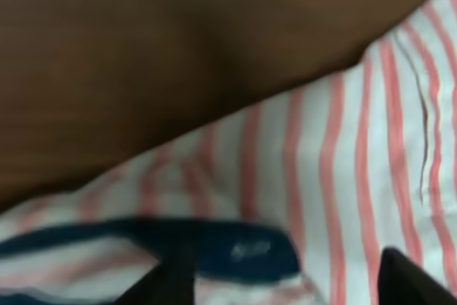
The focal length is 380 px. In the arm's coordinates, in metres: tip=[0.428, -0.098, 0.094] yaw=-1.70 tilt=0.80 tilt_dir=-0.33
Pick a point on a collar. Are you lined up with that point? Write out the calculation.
Collar: at (240, 252)
Where the gripper would land if it went straight down: (239, 263)
Error right in the image: about 0.000 m
Error up in the image: about 0.004 m
Image right, in the arm's axes = (cos(yaw), sin(yaw)) = (cos(-1.70), sin(-1.70)) = (-0.129, -0.992)
Image up, in the arm's axes = (-sin(yaw), cos(yaw)) = (0.992, -0.129)
Move = error right * image right + error up * image up = 0.000 * (-0.129, -0.992) + 0.004 * (0.992, -0.129) = (0.004, -0.001) m
Goal = tip + move = (0.428, -0.098) + (0.004, -0.001) = (0.432, -0.099) m
Distance to move = sqrt(0.004^2 + (-0.001)^2) = 0.004 m
Lined up (within 0.02 m)? 0.004 < 0.02, so yes
